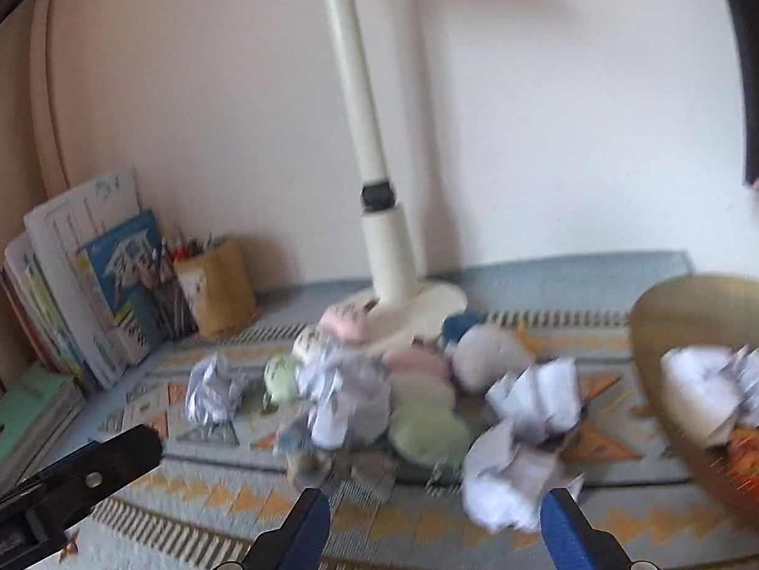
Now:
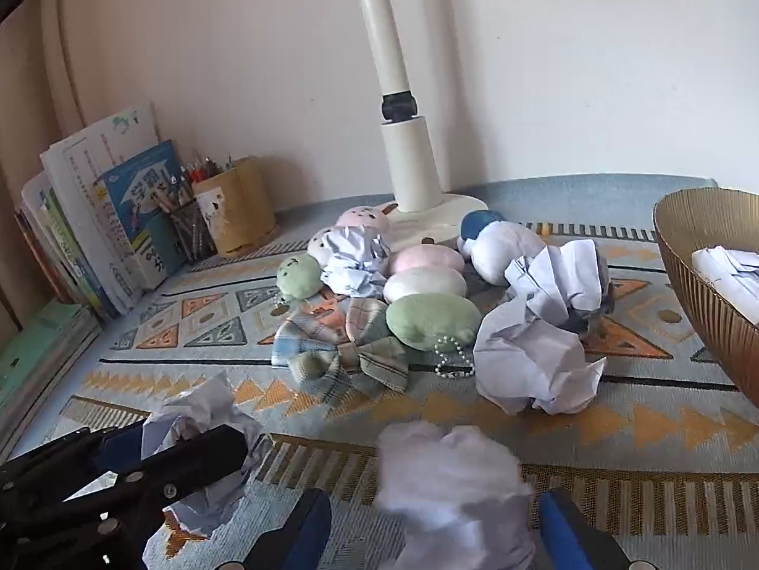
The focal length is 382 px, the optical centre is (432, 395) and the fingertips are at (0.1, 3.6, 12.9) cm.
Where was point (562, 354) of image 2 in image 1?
[543, 482]
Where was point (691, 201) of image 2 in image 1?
[665, 295]
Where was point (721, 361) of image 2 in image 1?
[687, 458]
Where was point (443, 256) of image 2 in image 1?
[428, 368]
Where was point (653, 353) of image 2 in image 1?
[626, 454]
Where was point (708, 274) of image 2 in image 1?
[676, 380]
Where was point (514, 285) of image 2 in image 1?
[497, 405]
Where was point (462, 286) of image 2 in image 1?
[448, 399]
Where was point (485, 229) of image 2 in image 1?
[466, 334]
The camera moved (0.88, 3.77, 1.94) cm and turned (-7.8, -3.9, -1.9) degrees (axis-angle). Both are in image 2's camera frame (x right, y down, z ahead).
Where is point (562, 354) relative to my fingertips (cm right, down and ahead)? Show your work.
In image 1: (543, 482)
Lens distortion: too large to triangulate
Depth by eye: about 15.7 cm
Right of the camera: about 5.6 cm
Down from the camera: about -1.8 cm
Offset = (right, down, depth) - fingertips = (5.6, -1.8, 15.7) - (0.1, 3.6, 12.9) = (5.5, -5.4, 2.8) cm
If I closed now, would that point be between the fingertips? no
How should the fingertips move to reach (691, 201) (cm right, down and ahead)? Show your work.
In image 1: (665, 295)
Lens distortion: too large to triangulate
Depth by eye: about 20.2 cm
Right of the camera: about 18.9 cm
Down from the camera: about -14.1 cm
Offset = (right, down, depth) - fingertips = (18.9, -14.1, 20.2) - (0.1, 3.6, 12.9) = (18.8, -17.7, 7.3) cm
If I closed now, would that point be between the fingertips? no
